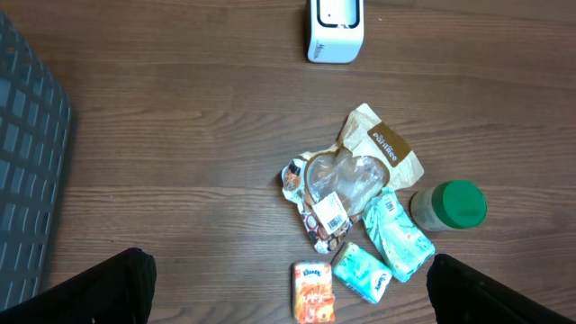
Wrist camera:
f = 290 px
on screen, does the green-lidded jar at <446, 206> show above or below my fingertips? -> above
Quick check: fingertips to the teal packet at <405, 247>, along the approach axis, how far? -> 25.3 cm
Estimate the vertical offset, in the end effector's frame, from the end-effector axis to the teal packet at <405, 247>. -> down: 22.3 cm
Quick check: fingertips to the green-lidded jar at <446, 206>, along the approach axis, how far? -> 25.1 cm
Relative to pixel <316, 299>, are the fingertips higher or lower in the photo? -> higher
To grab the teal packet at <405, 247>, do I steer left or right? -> right
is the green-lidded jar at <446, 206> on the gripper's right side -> yes
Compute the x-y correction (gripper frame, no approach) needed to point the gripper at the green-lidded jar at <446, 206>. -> right: 21.0 cm, down: 15.0 cm
